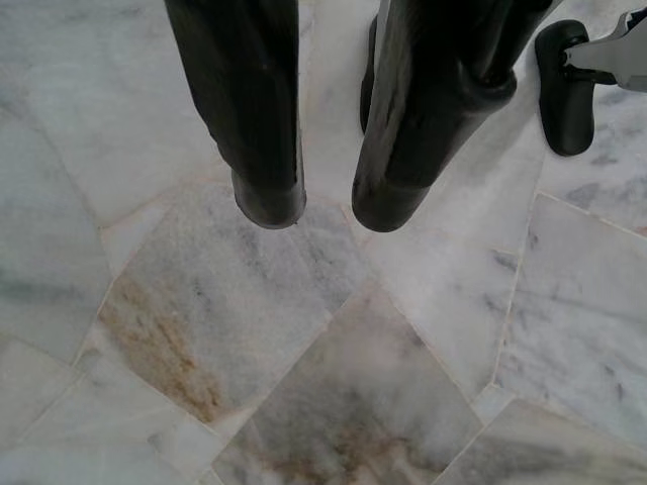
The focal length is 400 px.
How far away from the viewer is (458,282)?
2.118 feet

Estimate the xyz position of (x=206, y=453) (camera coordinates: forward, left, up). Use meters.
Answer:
(0.691, 0.207, -0.368)

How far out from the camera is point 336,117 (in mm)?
616

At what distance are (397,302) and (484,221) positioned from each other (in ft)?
0.618

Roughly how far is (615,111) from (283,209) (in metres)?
0.707

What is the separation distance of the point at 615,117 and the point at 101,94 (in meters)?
0.793

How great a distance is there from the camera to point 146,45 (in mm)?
611

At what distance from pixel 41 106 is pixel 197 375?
50.0 centimetres

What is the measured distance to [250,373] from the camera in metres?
0.672

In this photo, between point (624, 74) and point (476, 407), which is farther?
point (476, 407)

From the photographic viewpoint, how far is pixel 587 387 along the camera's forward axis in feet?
2.190

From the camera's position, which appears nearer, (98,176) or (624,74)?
(624,74)

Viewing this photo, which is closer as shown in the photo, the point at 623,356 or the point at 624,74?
the point at 624,74

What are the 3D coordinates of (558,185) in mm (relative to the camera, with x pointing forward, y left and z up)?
(621, -362, 87)

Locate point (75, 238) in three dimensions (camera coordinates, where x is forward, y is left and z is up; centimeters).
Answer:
(65.5, 41.3, 0.4)

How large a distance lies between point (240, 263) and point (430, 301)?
1.032 feet

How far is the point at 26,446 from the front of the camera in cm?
70.0

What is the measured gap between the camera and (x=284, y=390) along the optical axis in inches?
26.50

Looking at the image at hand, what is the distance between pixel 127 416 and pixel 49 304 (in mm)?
233

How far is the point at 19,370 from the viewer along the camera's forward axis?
0.685m

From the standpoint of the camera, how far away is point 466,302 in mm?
649
